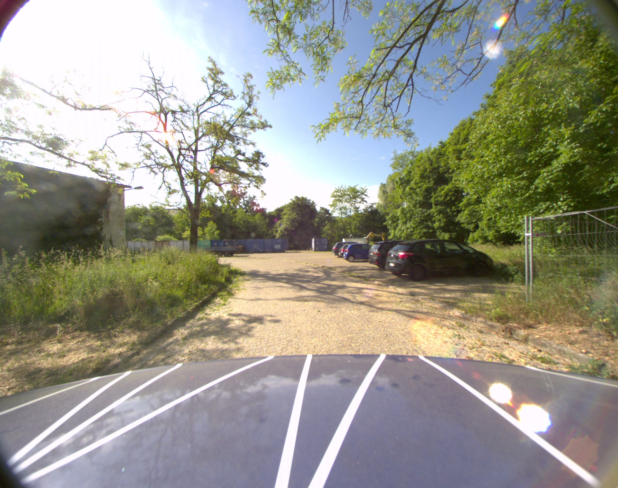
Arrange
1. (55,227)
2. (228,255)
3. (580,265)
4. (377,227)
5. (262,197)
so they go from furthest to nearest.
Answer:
(377,227)
(228,255)
(262,197)
(55,227)
(580,265)

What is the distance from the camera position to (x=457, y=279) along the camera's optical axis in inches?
350

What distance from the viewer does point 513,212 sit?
13587 mm

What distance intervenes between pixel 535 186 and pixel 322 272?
36.2 feet

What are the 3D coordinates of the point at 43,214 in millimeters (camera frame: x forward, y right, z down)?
(10312, -12699, -1505)

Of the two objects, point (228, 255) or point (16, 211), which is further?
point (228, 255)

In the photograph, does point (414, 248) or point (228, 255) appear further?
point (228, 255)

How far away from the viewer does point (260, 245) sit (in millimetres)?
39915

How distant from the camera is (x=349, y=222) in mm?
53575

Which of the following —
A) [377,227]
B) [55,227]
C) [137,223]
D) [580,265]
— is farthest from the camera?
[137,223]

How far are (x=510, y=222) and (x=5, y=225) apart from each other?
2374cm

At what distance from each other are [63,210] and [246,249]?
28923mm

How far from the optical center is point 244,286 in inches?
368

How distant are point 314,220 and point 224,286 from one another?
189 feet

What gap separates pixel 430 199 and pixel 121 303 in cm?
3443

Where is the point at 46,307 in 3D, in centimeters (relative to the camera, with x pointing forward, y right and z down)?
(459, -558, 129)

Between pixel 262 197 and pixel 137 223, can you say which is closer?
pixel 262 197

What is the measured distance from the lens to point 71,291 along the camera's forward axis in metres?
5.07

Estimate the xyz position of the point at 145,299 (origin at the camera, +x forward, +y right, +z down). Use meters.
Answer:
(4.95, -3.75, 1.22)

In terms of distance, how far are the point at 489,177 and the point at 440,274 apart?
9.38 m

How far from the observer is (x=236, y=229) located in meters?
62.2

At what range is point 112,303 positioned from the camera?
4657 millimetres

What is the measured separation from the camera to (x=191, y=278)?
267 inches
